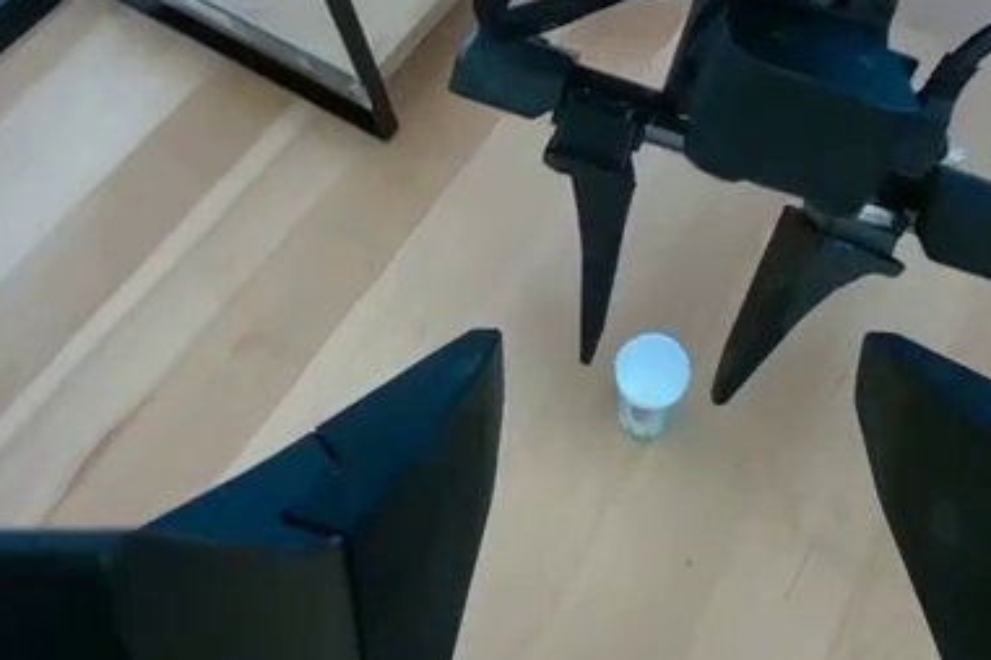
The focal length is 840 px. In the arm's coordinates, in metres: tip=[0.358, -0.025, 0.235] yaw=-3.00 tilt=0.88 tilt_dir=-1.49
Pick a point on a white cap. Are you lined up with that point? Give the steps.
White cap: pixel (651, 362)
Spot straight below the gripper: (584, 610)
Error right in the picture: about 0.020 m
Error up in the picture: about 0.074 m
Picture right, in the arm's axes = (cos(yaw), sin(yaw)) = (cos(-3.00), sin(-3.00)) = (-0.990, -0.141)
Picture up, in the arm's axes = (-sin(yaw), cos(yaw)) = (0.141, -0.990)
Move = error right * picture right + error up * picture up = 0.020 * (-0.990, -0.141) + 0.074 * (0.141, -0.990) = (-0.009, -0.076) m
Target = tip + move = (0.358, -0.025) + (-0.009, -0.076) = (0.349, -0.101) m
Distance to move = sqrt((-0.009)^2 + (-0.076)^2) = 0.077 m
Lined up (within 0.02 m)? 0.077 >= 0.02, so no
